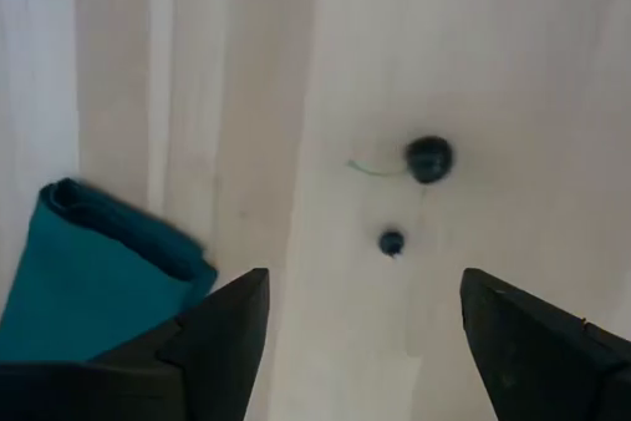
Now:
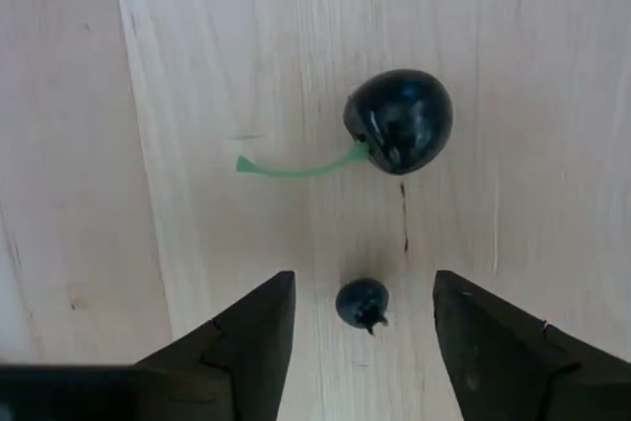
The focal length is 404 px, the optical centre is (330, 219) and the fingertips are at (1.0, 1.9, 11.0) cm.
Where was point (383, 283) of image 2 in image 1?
[404, 236]
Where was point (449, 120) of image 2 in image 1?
[452, 163]
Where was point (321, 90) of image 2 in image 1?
[396, 134]
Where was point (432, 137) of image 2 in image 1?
[442, 170]
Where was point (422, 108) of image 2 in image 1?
[440, 156]
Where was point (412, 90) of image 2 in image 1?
[437, 147]
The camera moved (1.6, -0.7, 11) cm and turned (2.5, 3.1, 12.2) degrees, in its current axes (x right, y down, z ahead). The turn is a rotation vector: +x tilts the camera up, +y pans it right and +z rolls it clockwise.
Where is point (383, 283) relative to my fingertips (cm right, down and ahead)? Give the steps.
Match in image 1: (404, 236)
Lens distortion: small
Without the rotation = (404, 236) rotated by (-2.5, -3.1, -12.2) degrees = (386, 240)
Shift in y = 240 - 283 = -43 px
Pixels from centre = 240 - 219 = 21 px
Depth = (focal length * move down - pixels from centre * move ahead) / shift = (404 * (-0.7) - 21 * 11) / (-43) = (-282.8 - 231) / (-43) = -513.8 / (-43) = 11.9 cm
Right of the camera = (x - centre x) * depth / focal length = (383 - 330) * 11.9 / 404 = 1.6 cm
Down from the camera = (y - centre y) * depth / focal length = (283 - 219) * 11.9 / 404 = 1.9 cm
From the fingertips = (right, down, depth) - fingertips = (1.6, 1.9, 11.9) - (1.0, 1.9, 11.0) = (0.6, 0.0, 0.9) cm
Between the fingers? maybe
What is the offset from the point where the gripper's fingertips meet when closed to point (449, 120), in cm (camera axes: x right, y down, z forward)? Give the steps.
Match in image 1: (452, 163)
Lens distortion: small
Without the rotation = (452, 163) rotated by (-2.5, -3.1, -12.2) degrees = (416, 160)
Shift in y = 160 - 120 = 40 px
Pixels from centre = 160 - 219 = -59 px
Depth = (focal length * move down - pixels from centre * move ahead) / shift = (404 * (-0.7) - (-59) * 11) / 40 = (-282.8 - (-649)) / 40 = 366.2 / 40 = 9.2 cm
Right of the camera = (x - centre x) * depth / focal length = (449 - 330) * 9.2 / 404 = 2.7 cm
Down from the camera = (y - centre y) * depth / focal length = (120 - 219) * 9.2 / 404 = -2.3 cm
From the fingertips = (right, down, depth) - fingertips = (2.7, -2.3, 9.2) - (1.0, 1.9, 11.0) = (1.7, -4.2, -1.8) cm
Between the fingers? no
